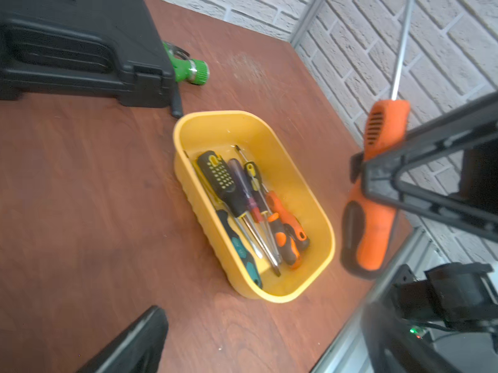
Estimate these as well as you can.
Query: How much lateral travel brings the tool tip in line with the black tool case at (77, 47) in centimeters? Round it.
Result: 21 cm left.
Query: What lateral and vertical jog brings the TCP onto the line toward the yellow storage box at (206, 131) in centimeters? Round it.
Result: 9 cm left, 2 cm up.
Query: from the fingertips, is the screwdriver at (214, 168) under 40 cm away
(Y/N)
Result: Y.
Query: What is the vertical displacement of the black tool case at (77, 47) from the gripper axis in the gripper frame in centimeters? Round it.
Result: 12 cm up.
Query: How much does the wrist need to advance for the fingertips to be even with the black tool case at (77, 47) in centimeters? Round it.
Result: 22 cm.
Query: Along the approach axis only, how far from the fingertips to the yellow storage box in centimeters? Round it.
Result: 24 cm.
